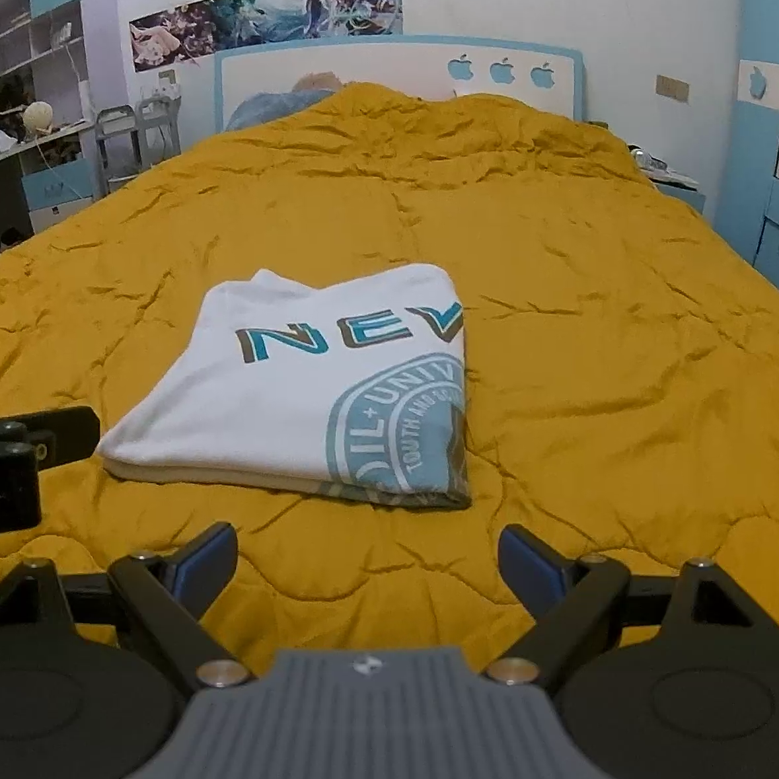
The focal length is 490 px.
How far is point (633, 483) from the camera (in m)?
0.28
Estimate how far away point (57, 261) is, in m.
0.71
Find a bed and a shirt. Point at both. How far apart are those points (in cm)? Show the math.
Bed: at (607, 339), depth: about 44.7 cm
Shirt: at (310, 392), depth: about 35.2 cm
Offset in the image plane: about 28.6 cm
Depth offset = 44.7 - 35.2 = 9.5 cm
Distance = sqrt(offset in the image plane^2 + depth offset^2) = sqrt(28.6^2 + 9.5^2) = 30.1 cm
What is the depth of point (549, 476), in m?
0.30
